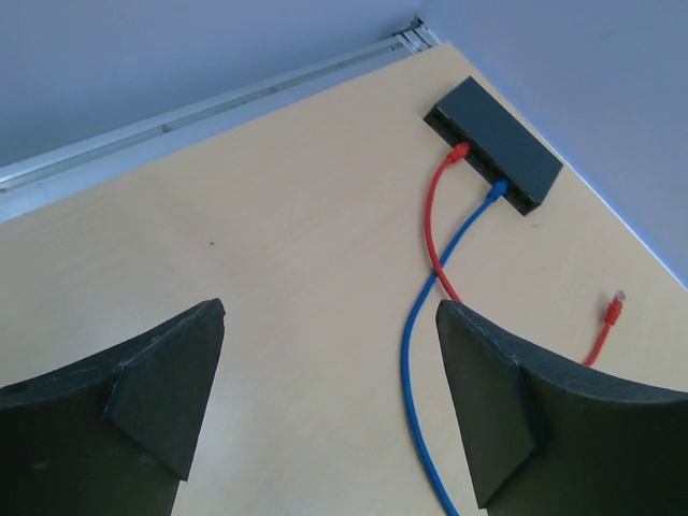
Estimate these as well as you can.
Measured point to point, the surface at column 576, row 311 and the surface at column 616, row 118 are 263 millimetres apart.
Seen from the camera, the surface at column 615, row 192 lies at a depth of 562 millimetres.
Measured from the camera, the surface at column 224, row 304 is 271 millimetres away.
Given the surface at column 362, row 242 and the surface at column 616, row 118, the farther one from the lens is the surface at column 616, row 118.
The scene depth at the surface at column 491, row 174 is 461 millimetres.
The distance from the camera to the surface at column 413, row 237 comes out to 375 millimetres.
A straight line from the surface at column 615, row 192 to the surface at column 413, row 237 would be 363 millimetres long.
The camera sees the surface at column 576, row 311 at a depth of 432 millimetres.
